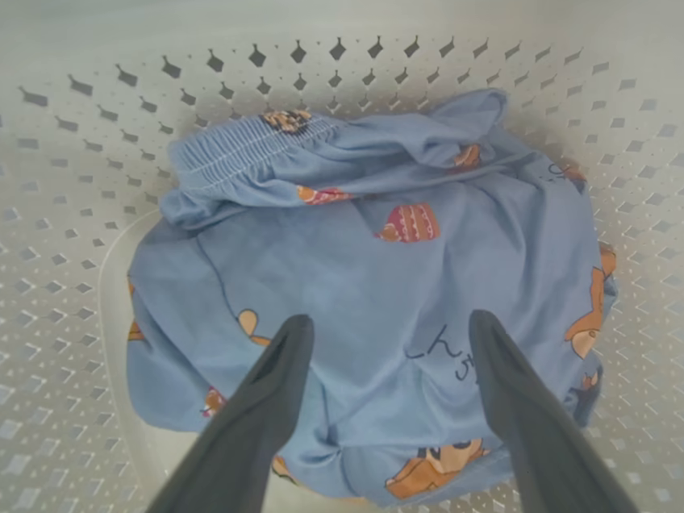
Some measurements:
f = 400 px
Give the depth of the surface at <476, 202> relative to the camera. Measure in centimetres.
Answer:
12.6 centimetres.
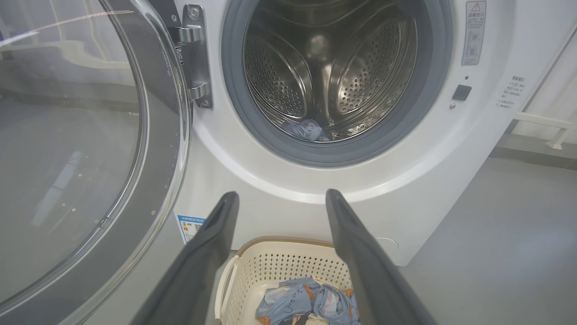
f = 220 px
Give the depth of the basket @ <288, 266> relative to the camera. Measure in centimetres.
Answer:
49.6 centimetres.
